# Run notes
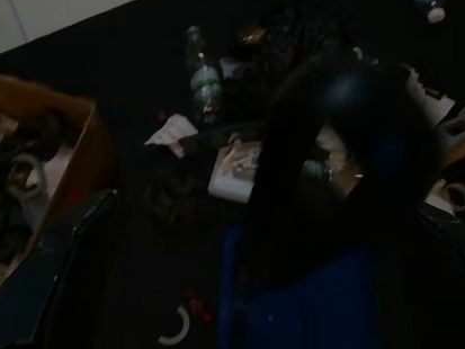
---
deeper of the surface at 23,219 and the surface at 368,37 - The surface at 368,37.
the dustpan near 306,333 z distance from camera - 56.0 cm.
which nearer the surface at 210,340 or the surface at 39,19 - The surface at 210,340.
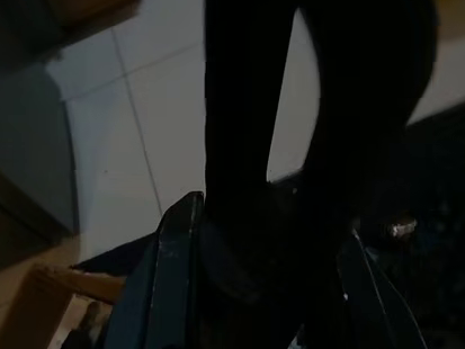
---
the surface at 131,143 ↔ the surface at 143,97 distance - 13.5 cm.
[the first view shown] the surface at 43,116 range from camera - 54.9 cm.
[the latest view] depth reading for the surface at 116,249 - 79.9 cm.
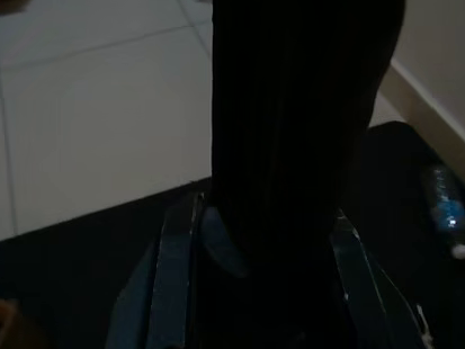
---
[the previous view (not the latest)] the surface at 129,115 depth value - 102.9 cm.
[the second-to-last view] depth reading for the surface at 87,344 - 64.5 cm.
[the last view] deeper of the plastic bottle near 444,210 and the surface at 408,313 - The plastic bottle near 444,210.
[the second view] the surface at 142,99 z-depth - 104.6 cm.
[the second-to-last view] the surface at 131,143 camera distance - 98.0 cm.
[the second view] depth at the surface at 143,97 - 105.0 cm.
